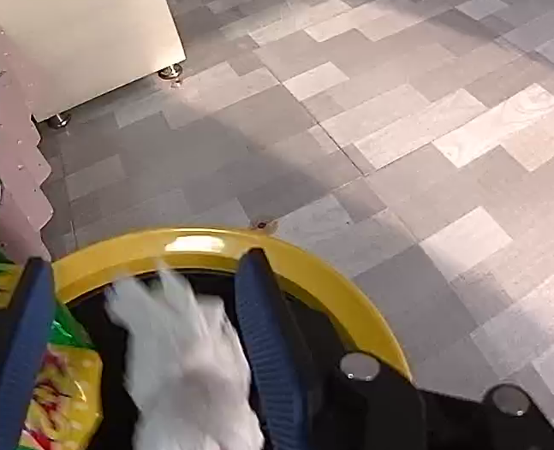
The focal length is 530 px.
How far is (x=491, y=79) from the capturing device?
117.2 cm

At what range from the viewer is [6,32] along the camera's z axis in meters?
1.10

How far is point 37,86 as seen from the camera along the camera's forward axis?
123.9cm

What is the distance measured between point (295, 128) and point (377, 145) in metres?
0.20

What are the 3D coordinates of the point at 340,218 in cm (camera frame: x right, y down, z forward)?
(12.1, -1.0, 100.1)

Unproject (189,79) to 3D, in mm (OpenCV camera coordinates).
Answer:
(-236, -399, 1399)

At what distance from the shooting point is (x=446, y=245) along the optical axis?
3.005ft

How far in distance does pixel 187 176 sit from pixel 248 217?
0.657 feet

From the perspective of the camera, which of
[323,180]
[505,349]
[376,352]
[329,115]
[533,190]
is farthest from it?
[329,115]

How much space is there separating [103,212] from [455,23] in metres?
1.06

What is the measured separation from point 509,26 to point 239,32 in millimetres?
819

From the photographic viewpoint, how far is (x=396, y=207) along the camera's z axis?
39.01 inches

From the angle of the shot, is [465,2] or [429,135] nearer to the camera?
[429,135]

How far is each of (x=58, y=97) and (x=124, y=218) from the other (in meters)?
0.46

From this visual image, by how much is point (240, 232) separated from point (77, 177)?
3.328ft

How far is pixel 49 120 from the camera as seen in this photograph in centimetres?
135.4

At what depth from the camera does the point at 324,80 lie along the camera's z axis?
128.8 centimetres

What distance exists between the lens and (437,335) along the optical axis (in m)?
0.81

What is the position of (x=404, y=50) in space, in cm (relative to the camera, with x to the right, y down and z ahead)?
(35.1, -43.7, 130.8)

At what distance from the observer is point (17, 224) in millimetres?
694

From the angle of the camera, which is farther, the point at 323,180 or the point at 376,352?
the point at 323,180

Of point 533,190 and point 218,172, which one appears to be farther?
point 218,172

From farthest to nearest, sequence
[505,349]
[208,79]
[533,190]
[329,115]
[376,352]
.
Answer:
[208,79] > [329,115] > [533,190] > [505,349] > [376,352]
